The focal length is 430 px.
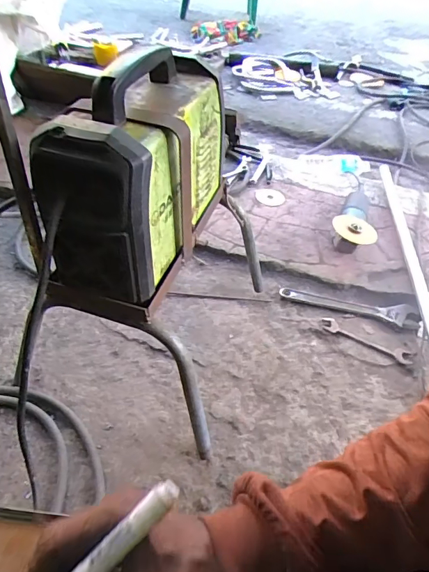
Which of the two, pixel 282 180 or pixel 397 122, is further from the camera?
pixel 397 122

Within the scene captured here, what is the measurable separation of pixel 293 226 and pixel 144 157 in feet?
2.273

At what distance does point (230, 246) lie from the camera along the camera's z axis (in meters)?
0.967

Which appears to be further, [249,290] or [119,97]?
[249,290]

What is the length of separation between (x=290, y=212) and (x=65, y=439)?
0.735 meters

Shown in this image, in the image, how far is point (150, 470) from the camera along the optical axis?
0.616 meters

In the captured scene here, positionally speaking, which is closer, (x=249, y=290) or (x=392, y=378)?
(x=392, y=378)

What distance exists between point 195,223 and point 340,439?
0.410 meters

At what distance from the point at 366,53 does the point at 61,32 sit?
1.599 metres

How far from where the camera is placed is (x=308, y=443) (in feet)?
2.238

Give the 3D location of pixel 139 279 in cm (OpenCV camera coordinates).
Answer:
(-8.6, -0.7, 49.7)

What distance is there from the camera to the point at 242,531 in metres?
0.285

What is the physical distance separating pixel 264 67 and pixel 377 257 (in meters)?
1.337

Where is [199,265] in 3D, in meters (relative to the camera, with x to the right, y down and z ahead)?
(-0.033, -0.044, 0.949)

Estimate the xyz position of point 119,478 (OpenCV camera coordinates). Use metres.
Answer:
(-0.132, 0.269, 0.604)

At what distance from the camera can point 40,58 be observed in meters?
1.657

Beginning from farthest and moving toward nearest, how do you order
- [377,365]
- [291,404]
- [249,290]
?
[249,290] > [377,365] > [291,404]

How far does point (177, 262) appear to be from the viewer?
576 millimetres

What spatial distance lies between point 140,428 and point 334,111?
1.603 meters

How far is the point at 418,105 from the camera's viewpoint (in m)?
1.957

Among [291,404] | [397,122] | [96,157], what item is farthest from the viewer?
[397,122]

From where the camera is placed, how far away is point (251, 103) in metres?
1.743

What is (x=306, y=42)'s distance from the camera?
229.2cm
